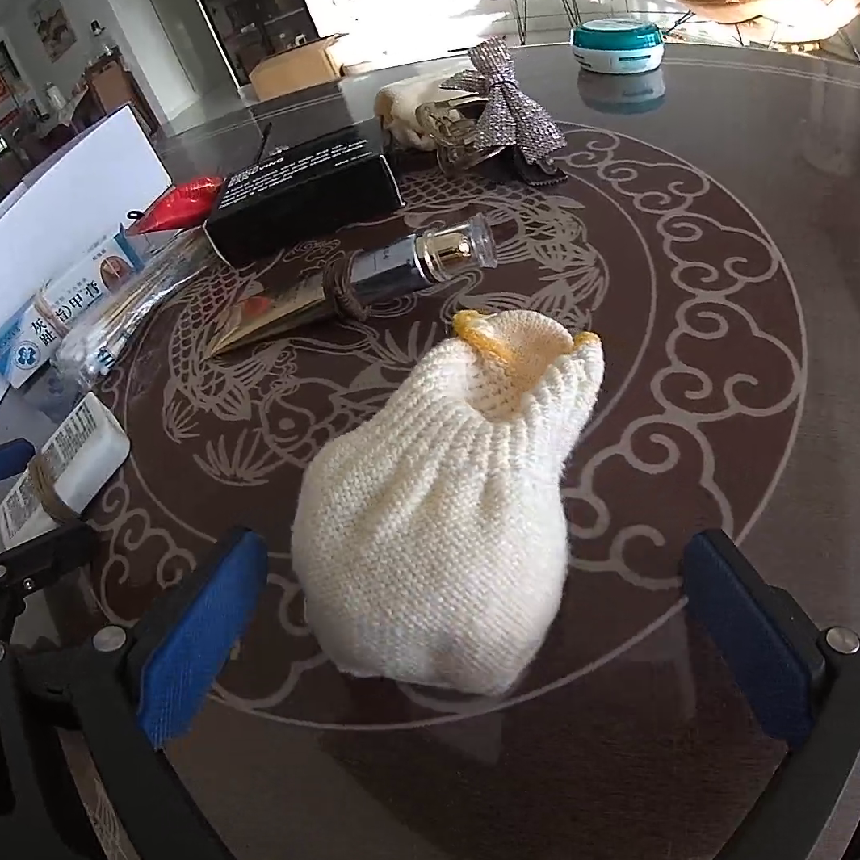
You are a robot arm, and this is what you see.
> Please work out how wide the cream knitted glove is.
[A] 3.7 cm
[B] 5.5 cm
B
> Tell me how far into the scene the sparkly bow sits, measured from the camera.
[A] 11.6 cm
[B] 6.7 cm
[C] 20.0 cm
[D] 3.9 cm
C
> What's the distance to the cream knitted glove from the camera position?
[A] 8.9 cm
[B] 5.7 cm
A
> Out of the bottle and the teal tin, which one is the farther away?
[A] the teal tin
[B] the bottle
A
